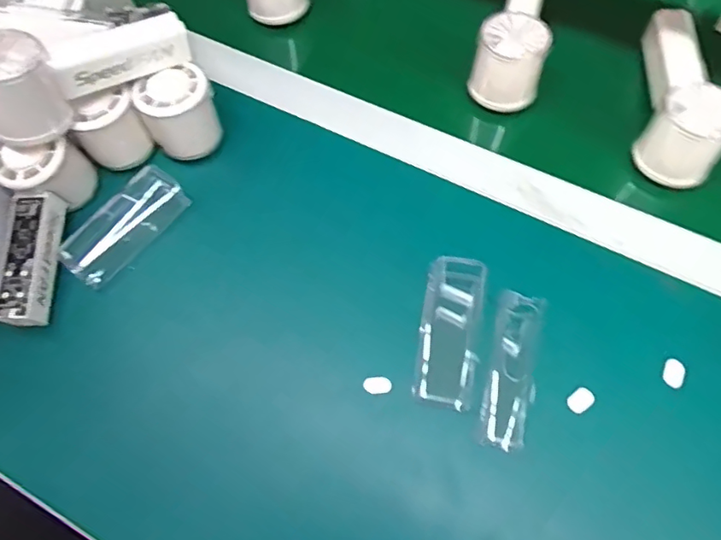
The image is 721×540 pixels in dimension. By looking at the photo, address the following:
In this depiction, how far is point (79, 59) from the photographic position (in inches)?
15.00

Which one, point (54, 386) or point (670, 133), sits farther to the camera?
point (54, 386)

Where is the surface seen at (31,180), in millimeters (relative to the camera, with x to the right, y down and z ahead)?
(-248, -67, 404)

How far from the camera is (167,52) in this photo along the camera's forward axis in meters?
0.413

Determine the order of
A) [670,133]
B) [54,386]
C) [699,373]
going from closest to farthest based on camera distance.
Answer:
1. [699,373]
2. [670,133]
3. [54,386]

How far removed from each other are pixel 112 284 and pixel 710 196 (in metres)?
0.957

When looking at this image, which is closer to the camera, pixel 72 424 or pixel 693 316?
pixel 693 316

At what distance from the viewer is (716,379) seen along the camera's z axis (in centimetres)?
36.8

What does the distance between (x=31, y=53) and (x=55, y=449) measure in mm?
330

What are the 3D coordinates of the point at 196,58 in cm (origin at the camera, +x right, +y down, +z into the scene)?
(-13.0, -16.8, 42.6)

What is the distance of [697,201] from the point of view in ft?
3.088

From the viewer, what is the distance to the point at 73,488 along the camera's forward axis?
48.8cm

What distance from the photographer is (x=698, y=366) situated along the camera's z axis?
37.1 centimetres

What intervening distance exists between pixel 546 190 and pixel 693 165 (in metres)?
0.108

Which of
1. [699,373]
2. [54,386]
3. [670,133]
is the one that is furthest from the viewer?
[54,386]

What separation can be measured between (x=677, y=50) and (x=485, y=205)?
7.81 inches

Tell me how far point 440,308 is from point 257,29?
36.1 centimetres

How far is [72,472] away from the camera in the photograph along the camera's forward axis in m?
0.483

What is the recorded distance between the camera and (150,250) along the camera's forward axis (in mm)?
436

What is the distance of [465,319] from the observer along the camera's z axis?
1.234ft

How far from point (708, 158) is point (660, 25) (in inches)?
5.28

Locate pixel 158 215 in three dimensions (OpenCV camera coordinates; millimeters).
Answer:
(-161, -43, 428)

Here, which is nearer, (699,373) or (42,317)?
(699,373)
